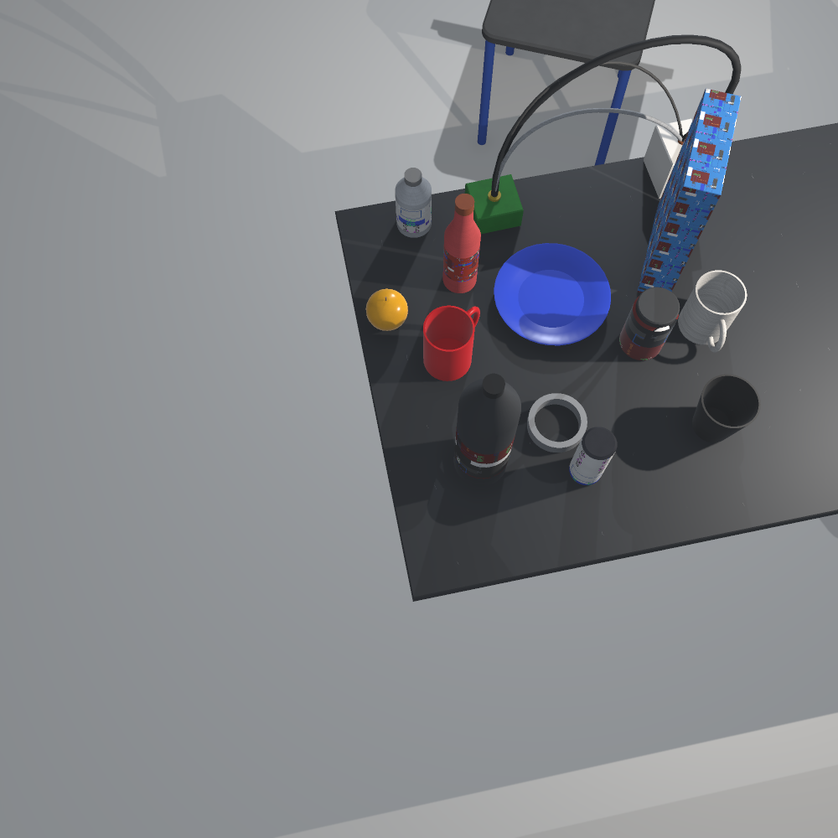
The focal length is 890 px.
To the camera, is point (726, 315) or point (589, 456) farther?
point (726, 315)

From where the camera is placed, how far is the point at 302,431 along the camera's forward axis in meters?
2.495

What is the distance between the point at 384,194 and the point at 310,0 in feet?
2.778

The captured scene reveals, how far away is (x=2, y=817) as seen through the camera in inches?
84.14

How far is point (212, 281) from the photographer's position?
267.5 centimetres

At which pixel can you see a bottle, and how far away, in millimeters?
(485,430), 1226 millimeters

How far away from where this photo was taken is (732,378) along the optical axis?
1.410m

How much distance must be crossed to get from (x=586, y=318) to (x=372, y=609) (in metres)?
1.095

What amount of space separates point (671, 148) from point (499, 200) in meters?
0.313

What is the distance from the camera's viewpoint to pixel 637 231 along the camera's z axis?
5.327 ft

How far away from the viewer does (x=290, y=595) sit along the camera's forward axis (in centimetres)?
232.7

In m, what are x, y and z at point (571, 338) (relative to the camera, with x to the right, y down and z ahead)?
(0.261, -0.137, 1.523)

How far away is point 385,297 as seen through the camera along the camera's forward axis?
4.890 ft

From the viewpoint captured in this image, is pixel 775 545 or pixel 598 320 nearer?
pixel 598 320

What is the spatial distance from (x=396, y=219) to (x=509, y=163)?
4.376 feet

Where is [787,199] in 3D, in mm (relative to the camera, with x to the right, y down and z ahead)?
(679, -404, 1647)

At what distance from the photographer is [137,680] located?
7.388ft
